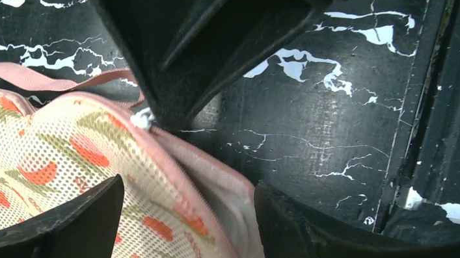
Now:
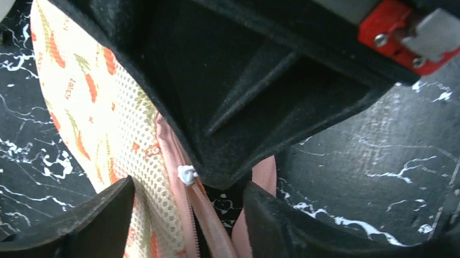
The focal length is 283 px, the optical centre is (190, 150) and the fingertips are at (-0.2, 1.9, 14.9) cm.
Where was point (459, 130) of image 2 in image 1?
[387, 129]
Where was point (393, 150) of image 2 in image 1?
[336, 151]
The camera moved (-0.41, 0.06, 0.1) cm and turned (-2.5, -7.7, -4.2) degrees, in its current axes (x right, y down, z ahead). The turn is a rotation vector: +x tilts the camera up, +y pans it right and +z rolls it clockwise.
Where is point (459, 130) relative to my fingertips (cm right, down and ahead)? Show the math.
Match in image 1: (387, 129)
Lens distortion: small
Without the rotation = (387, 129) rotated by (2.5, 7.7, 4.2) degrees = (452, 131)
Shift in x = 452 − 459 = -7 px, too small to triangulate
Estimated depth ≈ 17.9 cm
Right of the camera ≈ 17.3 cm
Down from the camera ≈ -1.3 cm
From the fingertips = (right, down, depth) − fingertips = (17.3, -1.3, 17.9) − (-0.2, 1.9, 14.9) = (17.5, -3.2, 3.0) cm
If I closed now, would that point be between the fingertips? no
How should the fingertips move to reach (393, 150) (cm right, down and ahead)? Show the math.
Match in image 1: (336, 151)
Lens distortion: small
Without the rotation = (336, 151) rotated by (2.5, 7.7, 4.2) degrees = (388, 151)
Shift in x = 388 − 393 = -5 px, too small to triangulate
Estimated depth ≈ 19.2 cm
Right of the camera ≈ 14.0 cm
Down from the camera ≈ 0.0 cm
From the fingertips = (right, down, depth) − fingertips = (14.0, 0.0, 19.2) − (-0.2, 1.9, 14.9) = (14.2, -1.9, 4.3) cm
If I closed now, would that point be between the fingertips? no
